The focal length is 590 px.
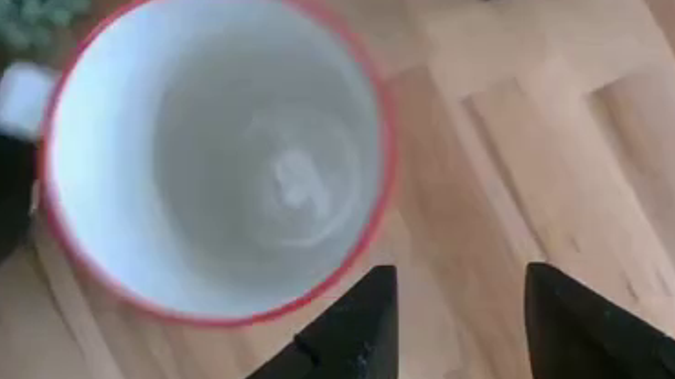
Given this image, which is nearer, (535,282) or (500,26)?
(535,282)

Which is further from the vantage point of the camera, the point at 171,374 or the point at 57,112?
the point at 171,374

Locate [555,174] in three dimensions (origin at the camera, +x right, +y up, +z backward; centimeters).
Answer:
(9.1, 0.6, -23.8)

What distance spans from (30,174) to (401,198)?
14.2cm

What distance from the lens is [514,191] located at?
0.786 ft

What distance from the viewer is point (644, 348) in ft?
0.222

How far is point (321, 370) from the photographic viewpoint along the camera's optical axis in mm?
66

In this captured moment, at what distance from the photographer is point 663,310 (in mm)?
230

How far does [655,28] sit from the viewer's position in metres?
0.236

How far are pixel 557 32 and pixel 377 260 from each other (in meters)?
0.122

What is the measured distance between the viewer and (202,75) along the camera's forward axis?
16.3 cm

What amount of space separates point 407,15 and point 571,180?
9.8cm

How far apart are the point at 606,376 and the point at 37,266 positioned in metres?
0.247

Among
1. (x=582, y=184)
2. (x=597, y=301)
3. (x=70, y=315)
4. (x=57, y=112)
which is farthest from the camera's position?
(x=70, y=315)

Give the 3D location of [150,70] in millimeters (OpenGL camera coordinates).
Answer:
(-47, 30, -158)

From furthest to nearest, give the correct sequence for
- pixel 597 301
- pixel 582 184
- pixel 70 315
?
pixel 70 315 > pixel 582 184 > pixel 597 301

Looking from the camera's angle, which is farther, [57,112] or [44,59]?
[44,59]

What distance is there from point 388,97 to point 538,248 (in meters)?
0.088

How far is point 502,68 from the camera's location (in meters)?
0.243

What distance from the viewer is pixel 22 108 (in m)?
0.161

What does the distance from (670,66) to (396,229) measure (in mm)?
135

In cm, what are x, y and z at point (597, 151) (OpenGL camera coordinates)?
(10.8, 1.6, -23.6)

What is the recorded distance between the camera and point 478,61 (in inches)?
9.60
